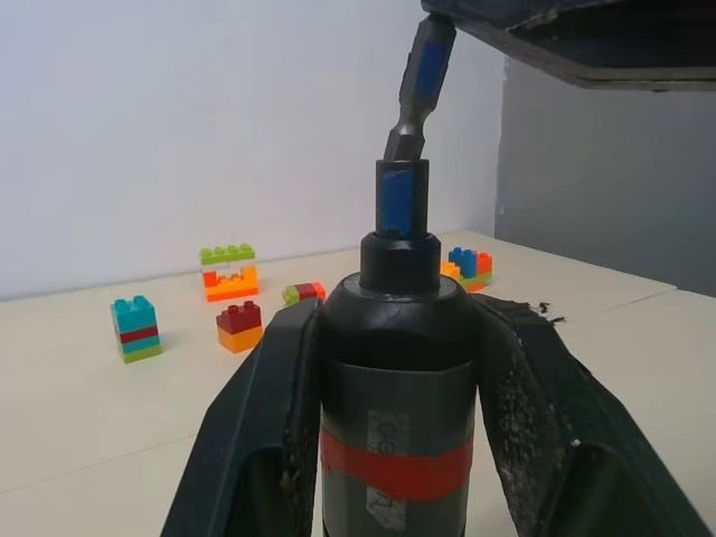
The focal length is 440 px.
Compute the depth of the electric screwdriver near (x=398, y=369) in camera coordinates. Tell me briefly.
The z-distance from the camera to the electric screwdriver near (x=398, y=369) is 3.2 inches.
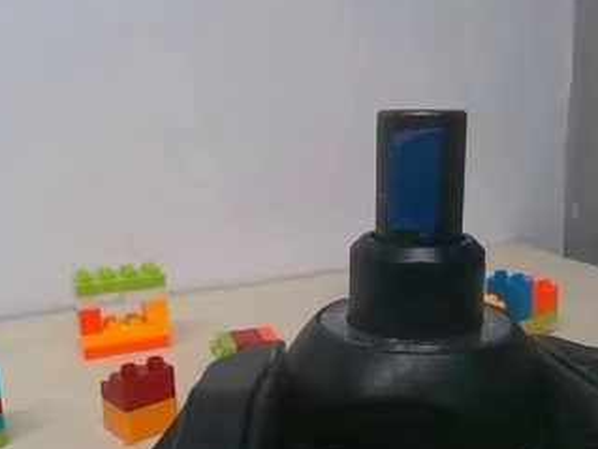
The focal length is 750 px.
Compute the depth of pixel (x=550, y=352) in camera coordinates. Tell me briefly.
The z-distance from the camera to pixel (x=550, y=352) is 3.5 inches.
